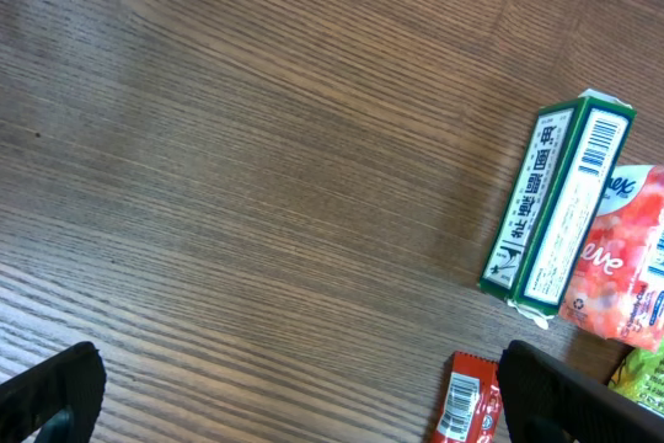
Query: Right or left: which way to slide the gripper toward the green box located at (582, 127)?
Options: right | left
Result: right
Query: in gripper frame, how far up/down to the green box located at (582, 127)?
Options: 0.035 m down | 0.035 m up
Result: 0.035 m up
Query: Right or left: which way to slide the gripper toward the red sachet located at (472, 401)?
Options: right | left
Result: right
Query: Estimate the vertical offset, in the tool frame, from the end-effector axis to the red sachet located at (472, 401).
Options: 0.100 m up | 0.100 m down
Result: 0.100 m down
